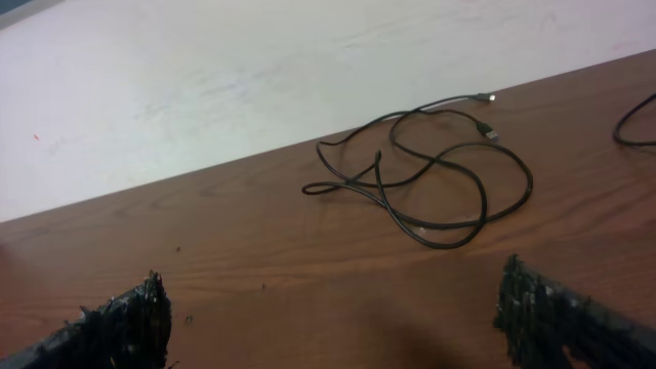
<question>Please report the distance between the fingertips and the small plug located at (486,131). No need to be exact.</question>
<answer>42 centimetres.</answer>
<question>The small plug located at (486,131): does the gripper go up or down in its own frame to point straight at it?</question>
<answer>Down.</answer>
